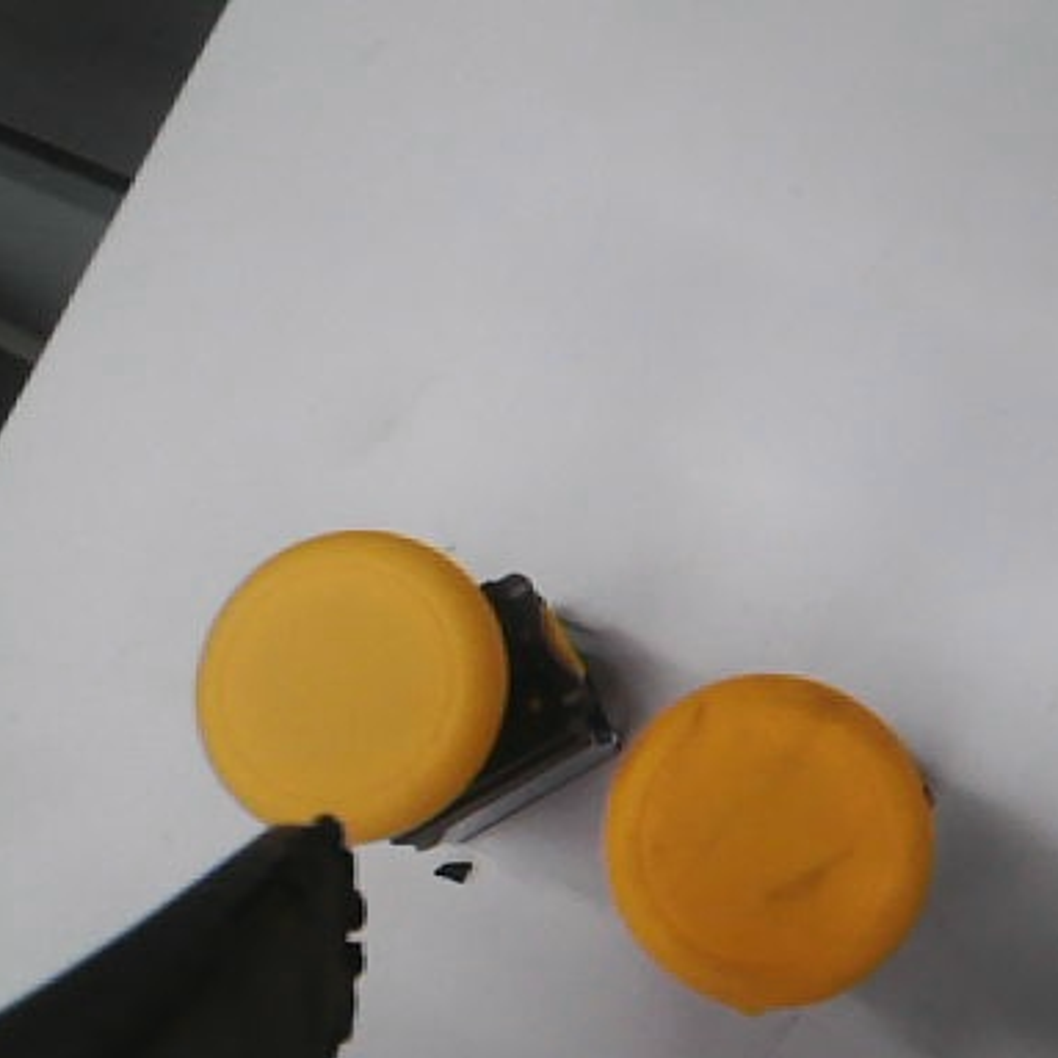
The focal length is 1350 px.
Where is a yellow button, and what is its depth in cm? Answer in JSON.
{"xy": [354, 656], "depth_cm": 16.3}
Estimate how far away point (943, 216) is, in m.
0.245
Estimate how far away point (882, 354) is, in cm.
24.2
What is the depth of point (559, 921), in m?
0.230
